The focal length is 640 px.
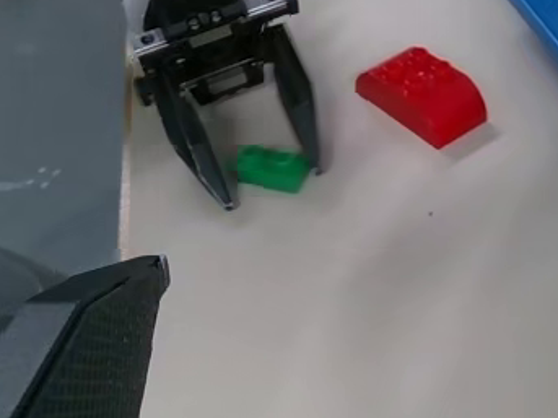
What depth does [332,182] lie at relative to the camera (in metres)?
0.289

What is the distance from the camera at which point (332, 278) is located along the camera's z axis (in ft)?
0.823

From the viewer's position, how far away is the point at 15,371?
68mm

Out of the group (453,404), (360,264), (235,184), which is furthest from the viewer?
(235,184)

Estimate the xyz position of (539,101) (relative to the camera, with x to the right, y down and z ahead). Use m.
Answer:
(0.125, -0.052, 0.298)

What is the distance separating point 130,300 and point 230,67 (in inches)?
9.44

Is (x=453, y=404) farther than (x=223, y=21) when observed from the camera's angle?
No

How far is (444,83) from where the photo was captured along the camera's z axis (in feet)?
0.969

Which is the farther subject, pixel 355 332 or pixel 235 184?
pixel 235 184

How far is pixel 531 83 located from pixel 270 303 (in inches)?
6.80

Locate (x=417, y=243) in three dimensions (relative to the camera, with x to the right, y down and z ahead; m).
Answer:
(0.056, 0.014, 0.254)

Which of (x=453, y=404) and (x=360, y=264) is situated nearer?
(x=453, y=404)

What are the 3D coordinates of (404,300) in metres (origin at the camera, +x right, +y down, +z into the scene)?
(0.047, 0.034, 0.236)

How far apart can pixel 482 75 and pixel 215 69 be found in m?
0.134

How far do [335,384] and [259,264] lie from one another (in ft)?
0.213

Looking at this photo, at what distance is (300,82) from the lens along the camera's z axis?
297 millimetres

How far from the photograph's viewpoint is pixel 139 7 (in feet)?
0.959

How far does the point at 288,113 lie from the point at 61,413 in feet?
0.785

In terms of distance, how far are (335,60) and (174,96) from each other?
0.101 m

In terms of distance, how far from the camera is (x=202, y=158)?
286 mm

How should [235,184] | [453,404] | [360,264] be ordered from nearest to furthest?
[453,404] < [360,264] < [235,184]

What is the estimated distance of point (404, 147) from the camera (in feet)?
0.971

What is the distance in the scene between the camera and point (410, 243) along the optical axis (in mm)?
255
